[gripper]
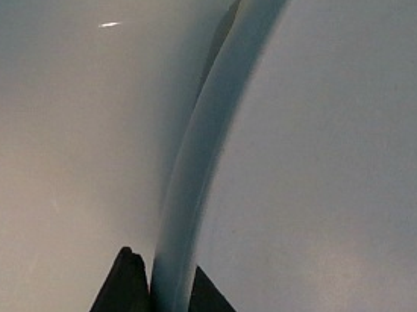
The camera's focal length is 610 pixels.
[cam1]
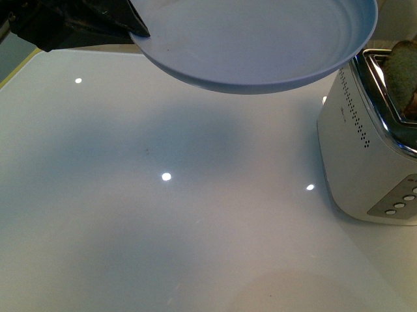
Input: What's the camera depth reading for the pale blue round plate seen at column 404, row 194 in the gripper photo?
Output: Approximately 15.2 cm.
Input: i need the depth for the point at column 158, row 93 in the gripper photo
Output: Approximately 46.9 cm.
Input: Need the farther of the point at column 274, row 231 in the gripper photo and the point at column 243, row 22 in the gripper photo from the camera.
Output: The point at column 274, row 231 in the gripper photo.
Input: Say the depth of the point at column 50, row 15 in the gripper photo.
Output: Approximately 39.9 cm.
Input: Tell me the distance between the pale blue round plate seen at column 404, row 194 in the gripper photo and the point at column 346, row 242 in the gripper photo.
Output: Approximately 2.1 cm.
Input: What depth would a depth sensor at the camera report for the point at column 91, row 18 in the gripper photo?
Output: Approximately 42.2 cm.
